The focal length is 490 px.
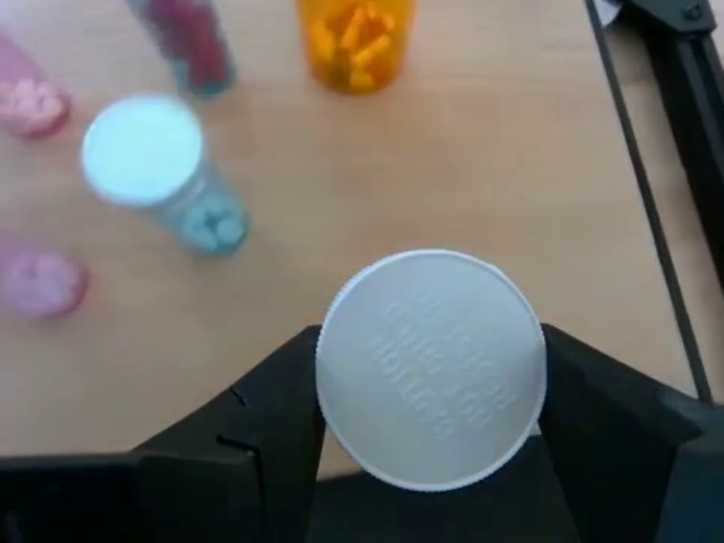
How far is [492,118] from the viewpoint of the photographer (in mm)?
184

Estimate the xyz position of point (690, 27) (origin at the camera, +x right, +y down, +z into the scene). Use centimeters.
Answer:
(15.5, -11.5, 22.0)

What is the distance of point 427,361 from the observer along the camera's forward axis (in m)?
0.09

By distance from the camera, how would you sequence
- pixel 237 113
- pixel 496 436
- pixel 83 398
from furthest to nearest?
pixel 237 113 > pixel 83 398 > pixel 496 436

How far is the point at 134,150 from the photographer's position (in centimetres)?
11.4

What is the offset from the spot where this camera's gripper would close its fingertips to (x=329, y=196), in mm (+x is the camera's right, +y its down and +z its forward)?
(-29, -45, 69)

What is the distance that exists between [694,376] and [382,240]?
0.399 ft

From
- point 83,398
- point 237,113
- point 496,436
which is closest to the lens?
point 496,436

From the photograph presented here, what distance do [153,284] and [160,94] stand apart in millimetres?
70

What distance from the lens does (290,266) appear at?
6.75 inches

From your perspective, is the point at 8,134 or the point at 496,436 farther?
the point at 8,134

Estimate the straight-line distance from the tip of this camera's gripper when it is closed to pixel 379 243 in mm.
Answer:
72

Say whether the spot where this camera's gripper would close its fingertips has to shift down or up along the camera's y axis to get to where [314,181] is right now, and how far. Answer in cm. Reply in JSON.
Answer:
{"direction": "up", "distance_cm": 5.1}

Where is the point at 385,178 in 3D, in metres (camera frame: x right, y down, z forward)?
(0.009, -0.034, 0.178)

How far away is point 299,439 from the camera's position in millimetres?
82

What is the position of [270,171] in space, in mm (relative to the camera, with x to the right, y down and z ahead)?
(-32, -36, 178)

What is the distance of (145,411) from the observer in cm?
16.2

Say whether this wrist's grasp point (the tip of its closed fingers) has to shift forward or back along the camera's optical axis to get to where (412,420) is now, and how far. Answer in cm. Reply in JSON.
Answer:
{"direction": "back", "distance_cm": 1.8}

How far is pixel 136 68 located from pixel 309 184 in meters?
0.08

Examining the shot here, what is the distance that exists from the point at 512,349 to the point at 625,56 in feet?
0.72

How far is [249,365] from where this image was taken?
16.5cm

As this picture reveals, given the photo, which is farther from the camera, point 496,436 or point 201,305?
point 201,305

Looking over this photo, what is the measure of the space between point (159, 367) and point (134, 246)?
0.138 ft

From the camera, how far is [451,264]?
0.311 feet

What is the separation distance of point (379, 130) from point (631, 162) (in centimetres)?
9.8

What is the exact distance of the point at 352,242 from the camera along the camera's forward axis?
17.3 cm

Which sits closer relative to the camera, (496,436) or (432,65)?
(496,436)
